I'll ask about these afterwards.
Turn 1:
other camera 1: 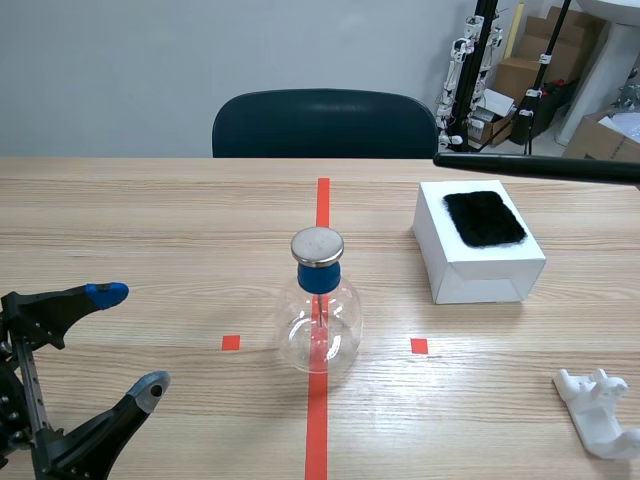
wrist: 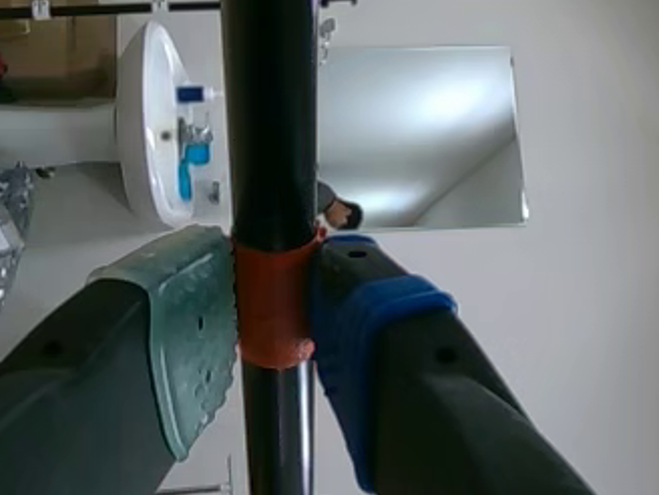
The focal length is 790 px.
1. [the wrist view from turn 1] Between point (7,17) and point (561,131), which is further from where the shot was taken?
point (561,131)
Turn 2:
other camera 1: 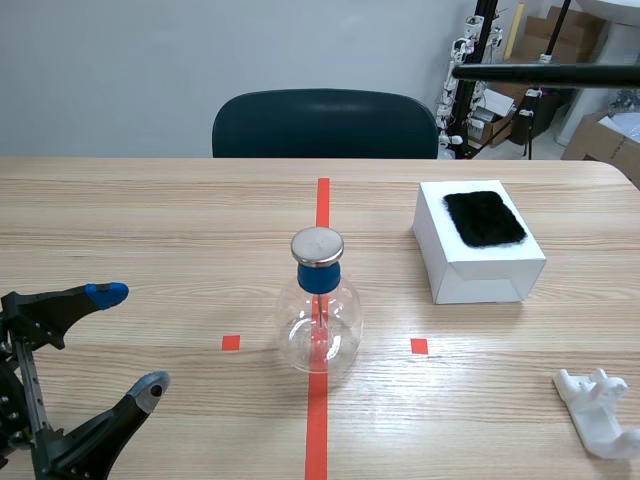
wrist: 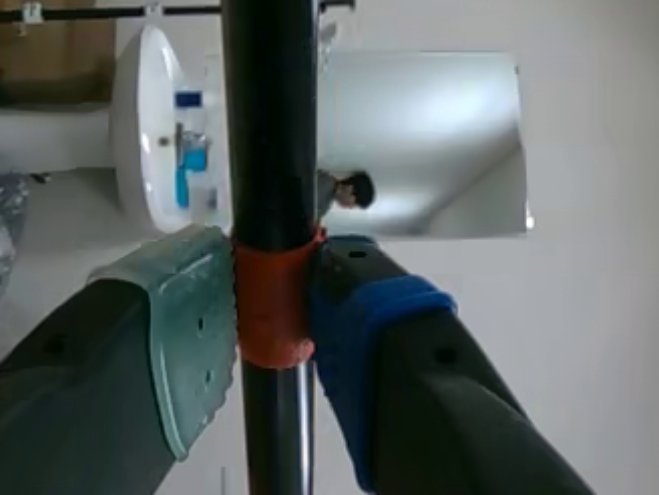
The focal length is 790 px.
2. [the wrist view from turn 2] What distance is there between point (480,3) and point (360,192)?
0.73 metres
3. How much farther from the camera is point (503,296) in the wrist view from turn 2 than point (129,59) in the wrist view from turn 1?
0.35 metres
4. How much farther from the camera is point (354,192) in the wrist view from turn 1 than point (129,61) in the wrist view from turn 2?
0.52 metres
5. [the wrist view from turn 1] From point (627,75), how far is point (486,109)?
0.48 metres
